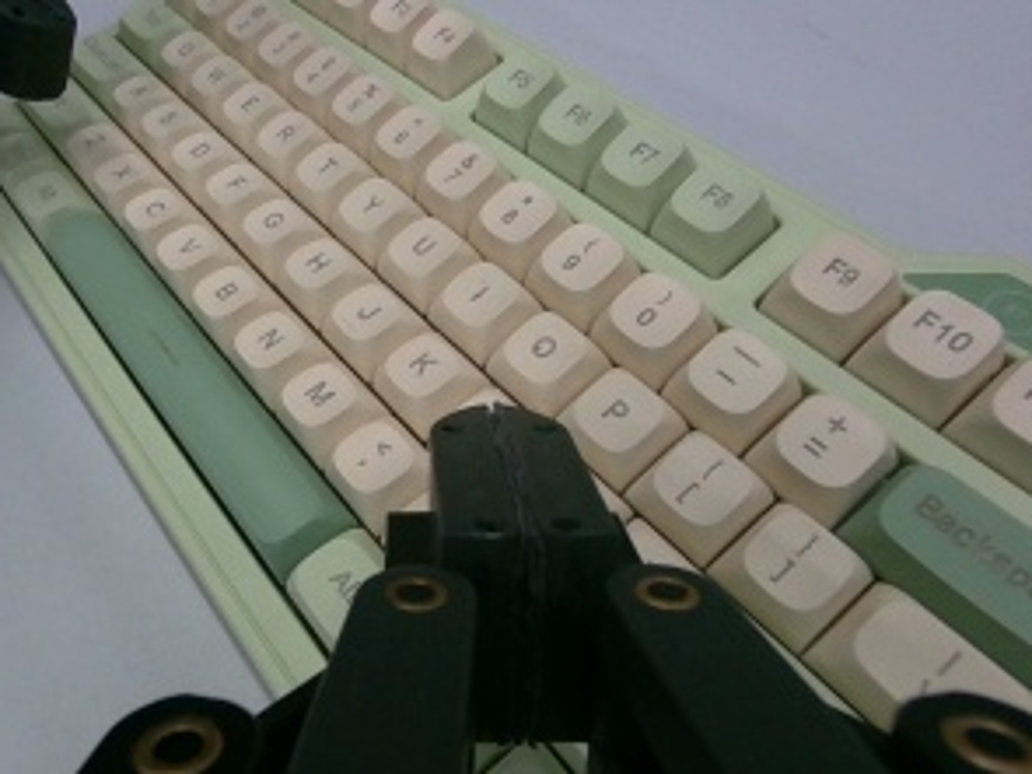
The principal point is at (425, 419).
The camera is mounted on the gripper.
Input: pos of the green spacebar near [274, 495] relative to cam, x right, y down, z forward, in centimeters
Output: (-2.8, 1.4, 14.2)
